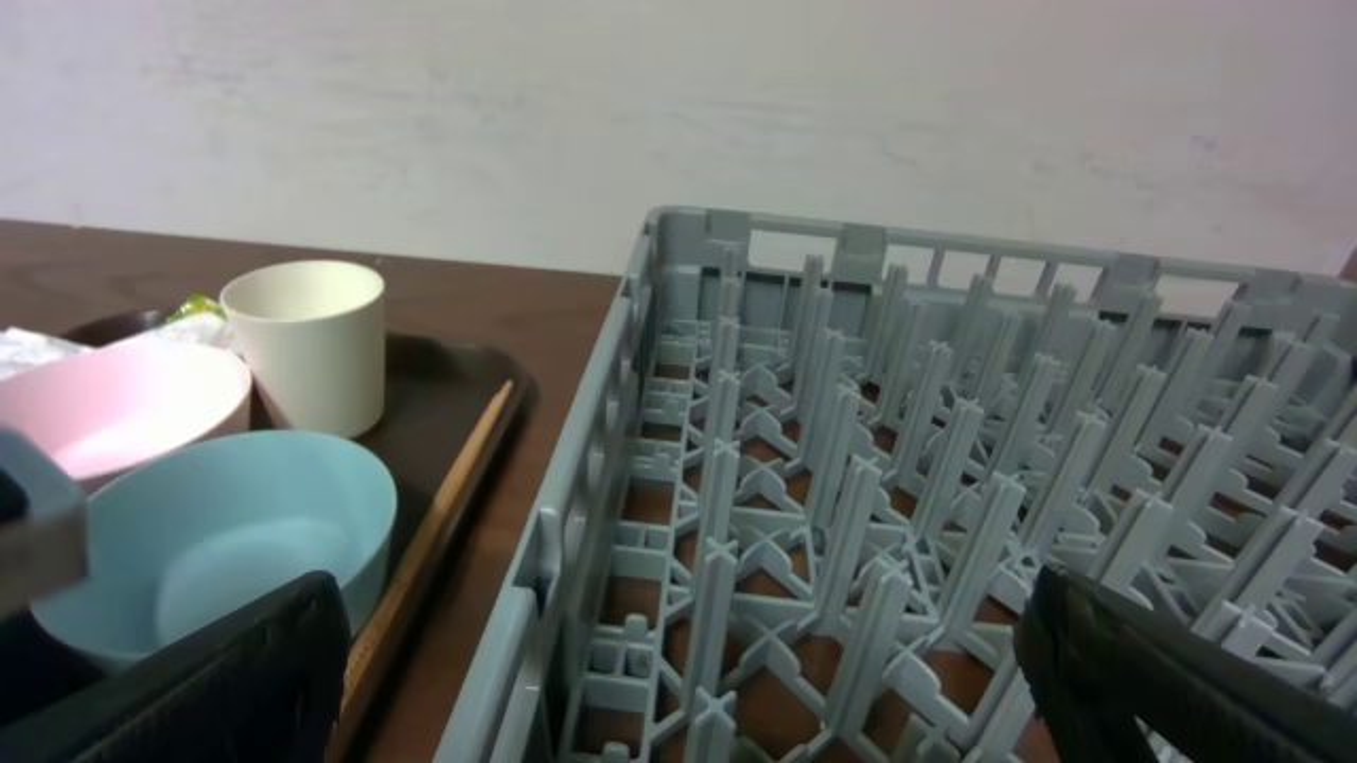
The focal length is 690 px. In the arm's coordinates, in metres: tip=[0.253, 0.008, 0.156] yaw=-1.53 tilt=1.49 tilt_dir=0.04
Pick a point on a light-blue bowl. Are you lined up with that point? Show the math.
Light-blue bowl: pixel (234, 541)
Going straight down, the gripper lands: below the picture
Error right in the picture ≈ -0.189 m
Error up in the picture ≈ 0.165 m
Picture right, in the arm's axes = (cos(yaw), sin(yaw)) = (cos(-1.53), sin(-1.53)) = (0.041, -0.999)
Picture up, in the arm's axes = (-sin(yaw), cos(yaw)) = (0.999, 0.041)
Move = error right × picture right + error up × picture up = -0.189 × (0.041, -0.999) + 0.165 × (0.999, 0.041) = (0.157, 0.196) m
New position = tip + move = (0.253, 0.008) + (0.157, 0.196) = (0.410, 0.204) m
Length of the move = √(0.157² + 0.196²) = 0.251 m
Lined up (within 0.02 m)? 0.251 ≥ 0.02, so no
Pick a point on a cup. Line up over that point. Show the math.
Cup: pixel (314, 340)
Going straight down, the gripper lands: below the picture
Error right in the picture ≈ -0.170 m
Error up in the picture ≈ 0.230 m
Picture right, in the arm's axes = (cos(yaw), sin(yaw)) = (cos(-1.53), sin(-1.53)) = (0.041, -0.999)
Picture up, in the arm's axes = (-sin(yaw), cos(yaw)) = (0.999, 0.041)
Move = error right × picture right + error up × picture up = -0.170 × (0.041, -0.999) + 0.230 × (0.999, 0.041) = (0.223, 0.179) m
New position = tip + move = (0.253, 0.008) + (0.223, 0.179) = (0.476, 0.187) m
Length of the move = √(0.223² + 0.179²) = 0.286 m
Lined up already (within 0.02 m)? 0.286 ≥ 0.02, so no
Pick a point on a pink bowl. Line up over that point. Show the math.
Pink bowl: pixel (115, 403)
Going straight down, the gripper lands: below the picture
Error right in the picture ≈ -0.290 m
Error up in the picture ≈ 0.241 m
Picture right, in the arm's axes = (cos(yaw), sin(yaw)) = (cos(-1.53), sin(-1.53)) = (0.041, -0.999)
Picture up, in the arm's axes = (-sin(yaw), cos(yaw)) = (0.999, 0.041)
Move = error right × picture right + error up × picture up = -0.290 × (0.041, -0.999) + 0.241 × (0.999, 0.041) = (0.229, 0.300) m
New position = tip + move = (0.253, 0.008) + (0.229, 0.300) = (0.482, 0.308) m
Length of the move = √(0.229² + 0.300²) = 0.377 m
Lined up already (within 0.02 m)? 0.377 ≥ 0.02, so no
